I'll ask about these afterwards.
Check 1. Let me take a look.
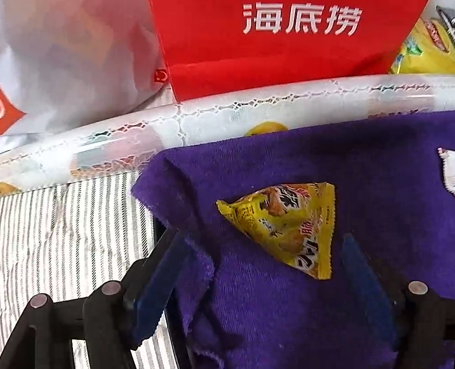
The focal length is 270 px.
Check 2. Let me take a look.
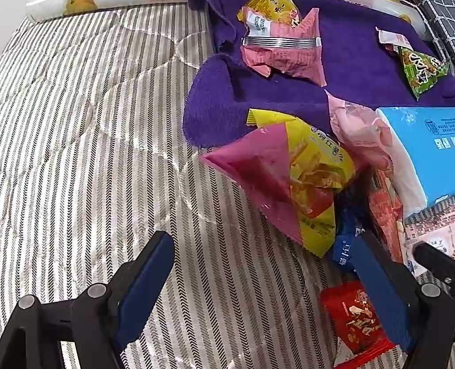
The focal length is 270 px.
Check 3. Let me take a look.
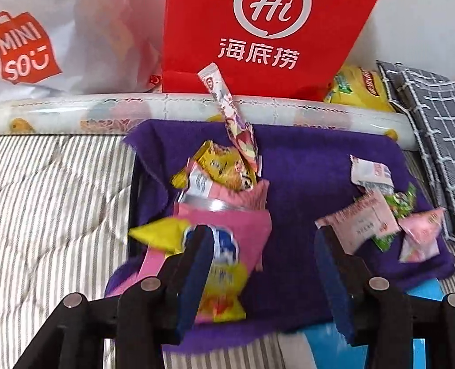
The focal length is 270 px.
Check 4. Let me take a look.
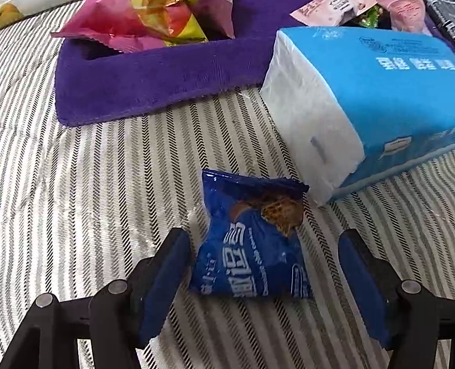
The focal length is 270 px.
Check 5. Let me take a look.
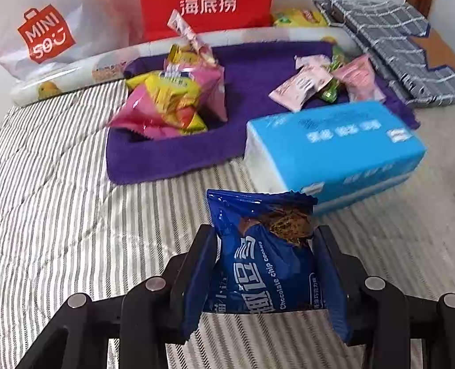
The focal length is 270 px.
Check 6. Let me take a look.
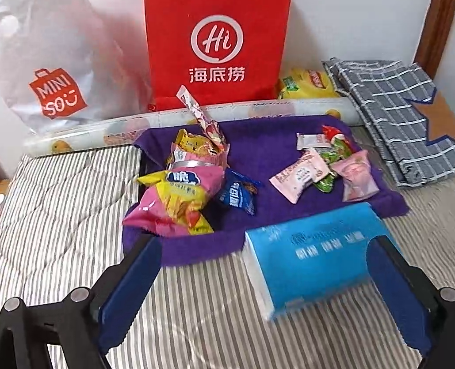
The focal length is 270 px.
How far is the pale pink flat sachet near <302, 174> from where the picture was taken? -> approx. 14.3 in
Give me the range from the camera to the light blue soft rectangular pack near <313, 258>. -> approx. 9.8 in
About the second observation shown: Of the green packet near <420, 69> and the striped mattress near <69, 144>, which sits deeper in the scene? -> the green packet
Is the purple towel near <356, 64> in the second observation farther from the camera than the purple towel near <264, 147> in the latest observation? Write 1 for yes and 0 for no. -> 0
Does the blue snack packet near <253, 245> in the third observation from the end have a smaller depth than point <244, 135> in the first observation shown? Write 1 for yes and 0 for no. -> 1
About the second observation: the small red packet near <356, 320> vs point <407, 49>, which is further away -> point <407, 49>
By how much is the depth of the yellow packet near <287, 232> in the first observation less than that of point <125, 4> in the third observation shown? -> 4.0 in
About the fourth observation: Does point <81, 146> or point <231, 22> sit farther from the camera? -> point <231, 22>
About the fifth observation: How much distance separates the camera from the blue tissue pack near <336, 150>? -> approx. 8.1 in
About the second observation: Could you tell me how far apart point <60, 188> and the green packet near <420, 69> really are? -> approx. 15.7 in
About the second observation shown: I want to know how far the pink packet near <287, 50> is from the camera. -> approx. 8.3 in
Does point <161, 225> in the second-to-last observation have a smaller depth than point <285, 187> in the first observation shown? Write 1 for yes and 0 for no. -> 0
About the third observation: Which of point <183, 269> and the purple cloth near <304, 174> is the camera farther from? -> the purple cloth near <304, 174>
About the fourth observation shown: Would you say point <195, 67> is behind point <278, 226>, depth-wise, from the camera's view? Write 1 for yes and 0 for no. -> 1
